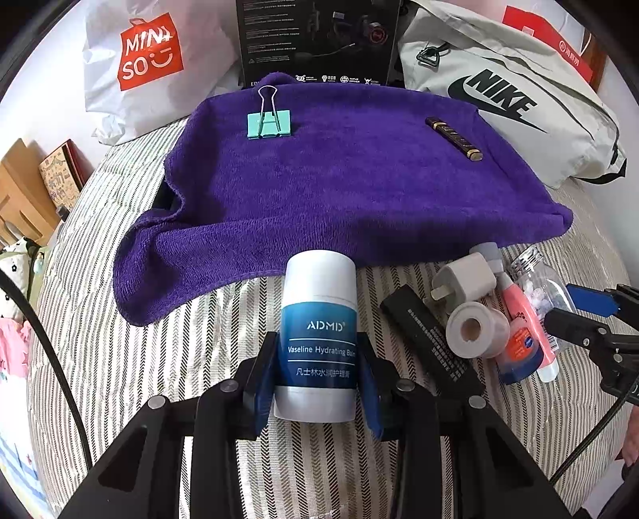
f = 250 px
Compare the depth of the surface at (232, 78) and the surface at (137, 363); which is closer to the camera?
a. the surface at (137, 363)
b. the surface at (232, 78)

a. the surface at (137, 363)

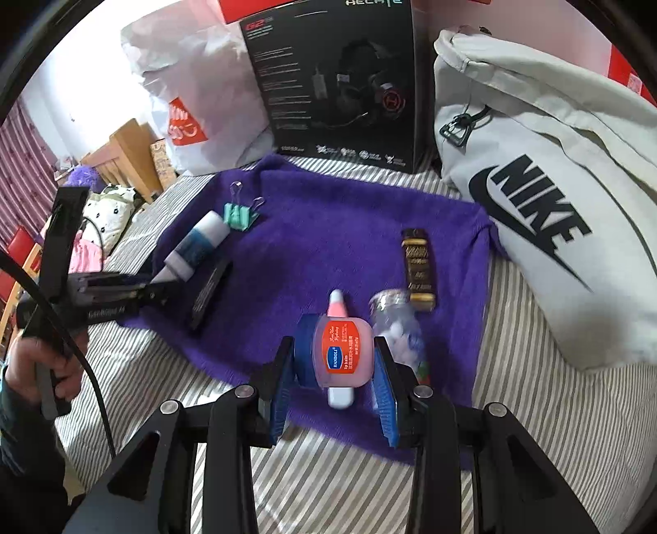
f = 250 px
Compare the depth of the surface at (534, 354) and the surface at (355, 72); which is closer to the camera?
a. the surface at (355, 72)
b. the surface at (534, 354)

b. the surface at (534, 354)

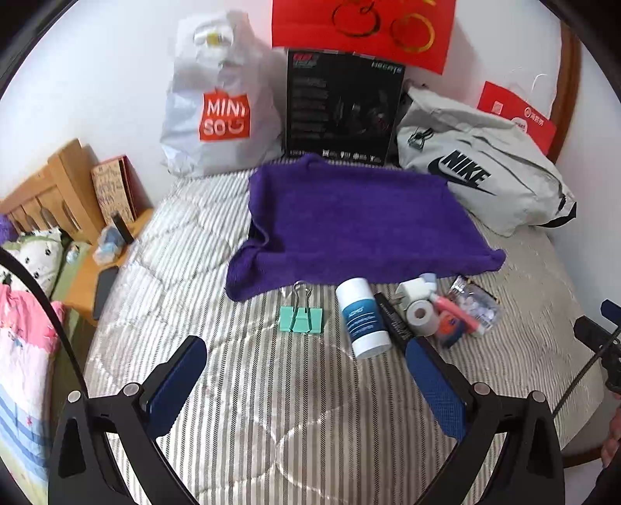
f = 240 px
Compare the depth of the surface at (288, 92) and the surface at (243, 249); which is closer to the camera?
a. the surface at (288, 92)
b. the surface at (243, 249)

b. the surface at (243, 249)

